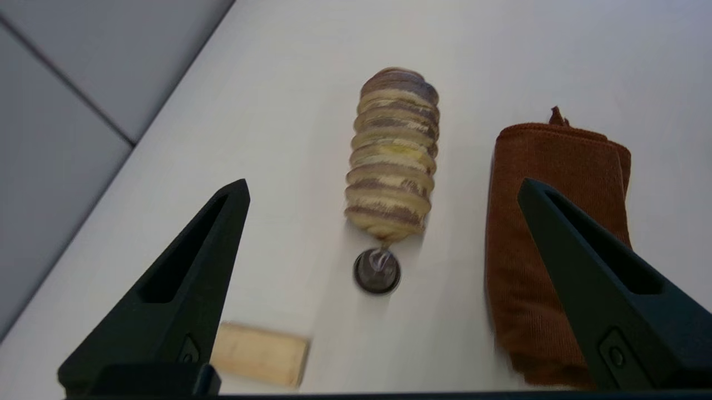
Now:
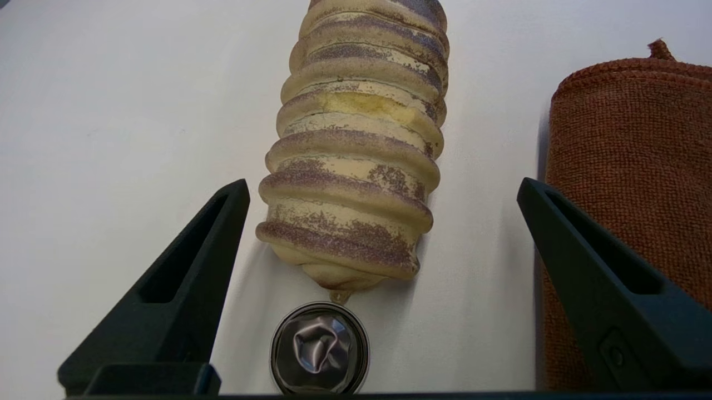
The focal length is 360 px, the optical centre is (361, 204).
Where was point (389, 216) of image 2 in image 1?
[410, 203]
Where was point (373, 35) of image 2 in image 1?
[399, 113]
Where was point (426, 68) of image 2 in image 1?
[426, 128]
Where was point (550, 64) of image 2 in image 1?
[500, 116]
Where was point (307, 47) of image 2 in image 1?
[364, 118]
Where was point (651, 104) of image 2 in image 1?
[537, 147]
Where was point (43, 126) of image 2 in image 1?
[210, 158]
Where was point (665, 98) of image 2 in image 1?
[544, 144]
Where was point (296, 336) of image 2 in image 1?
[370, 256]
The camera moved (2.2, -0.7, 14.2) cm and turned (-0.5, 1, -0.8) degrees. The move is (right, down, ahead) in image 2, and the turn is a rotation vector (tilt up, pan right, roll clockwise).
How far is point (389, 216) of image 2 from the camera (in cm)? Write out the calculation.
Match in image 1: (410, 203)
Lens distortion: small
Corrected for the turn = (410, 203) rotated by (0.5, -1, 0.8) degrees = (404, 201)
Disparity in x = 404 − 389 = 15 px
Pixels from centre = 404 − 361 = 43 px
Depth = (focal length × move right − pixels from centre × move ahead) ÷ disparity = (360 × 2.2 − 43 × 14.2) ÷ 15 = (792 − 610.6) ÷ 15 = 181.4 ÷ 15 = 12.1 cm
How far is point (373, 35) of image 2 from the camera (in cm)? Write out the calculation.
Match in image 1: (399, 113)
Lens distortion: small
Corrected for the turn = (399, 113) rotated by (0.5, -1, 0.8) degrees = (394, 110)
Disparity in y = 110 − 35 = 75 px
Pixels from centre = 110 − 204 = -94 px
Depth = (focal length × move down − pixels from centre × move ahead) ÷ disparity = (360 × (-0.7) − (-94) × 14.2) ÷ 75 = (-252 − (-1334.8)) ÷ 75 = 1082.8 ÷ 75 = 14.4 cm
